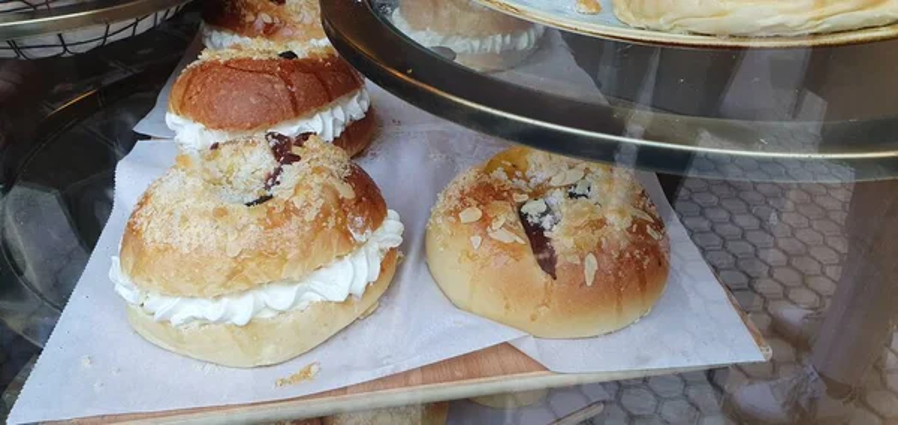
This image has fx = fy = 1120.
What distance separates the white cream swirl at (274, 291) from the glazed bun with almond at (256, 252) (centimeters)? Leave out the unit.
=> 2.0
Can you tell how far the surface at (807, 83) is from the camera (centimeters)? Leave out the unit.
=> 39.2
What depth does the camera see the surface at (720, 157) at (centimeters)? Leave out the unit.
=> 36.4
In this picture, how far from the camera is the glazed bun with almond at (256, 252) (centimeters)? Leave out the unit.
=> 47.0
How far is the dark jam filling at (541, 244) beyond the surface at (838, 78) as seen from the camera (centimeters)? Leave out the unit.
=> 9.4
Camera distance of the white cream swirl at (274, 291) (centimeters)? Leave out the unit.
=> 47.9
What is the distance between the camera and the surface at (868, 118) (centimeters)? Leave out the unit.
=> 37.4
